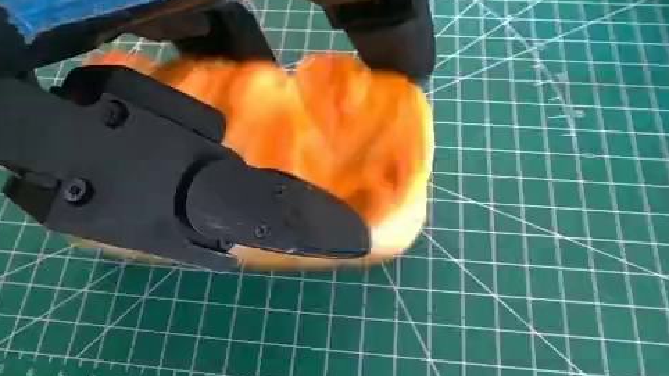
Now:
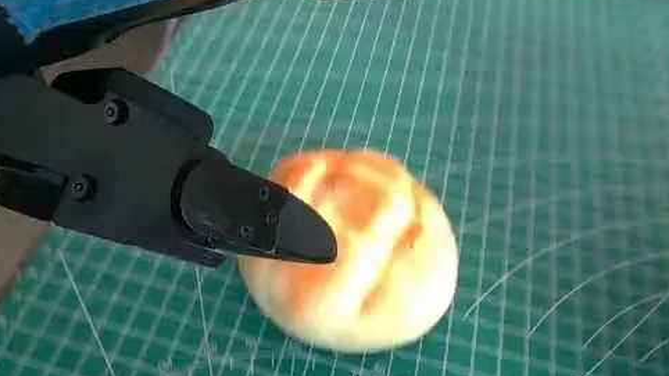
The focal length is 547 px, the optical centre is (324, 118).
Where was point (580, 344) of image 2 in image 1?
out of view
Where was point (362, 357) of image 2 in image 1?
out of view
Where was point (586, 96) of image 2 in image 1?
out of view
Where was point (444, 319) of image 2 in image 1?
out of view
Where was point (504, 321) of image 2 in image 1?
out of view
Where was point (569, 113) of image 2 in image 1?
out of view
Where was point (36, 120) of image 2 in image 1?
on the gripper
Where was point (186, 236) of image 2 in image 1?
on the gripper
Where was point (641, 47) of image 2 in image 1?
out of view
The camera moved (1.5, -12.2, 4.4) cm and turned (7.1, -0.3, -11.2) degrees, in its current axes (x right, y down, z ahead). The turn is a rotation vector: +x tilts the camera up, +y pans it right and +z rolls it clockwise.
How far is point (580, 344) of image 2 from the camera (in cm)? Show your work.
Match in image 1: out of view, so can't triangulate
Depth ~ 20.0 cm
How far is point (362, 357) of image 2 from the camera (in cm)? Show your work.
Match in image 1: out of view, so can't triangulate
Depth ~ 19.4 cm
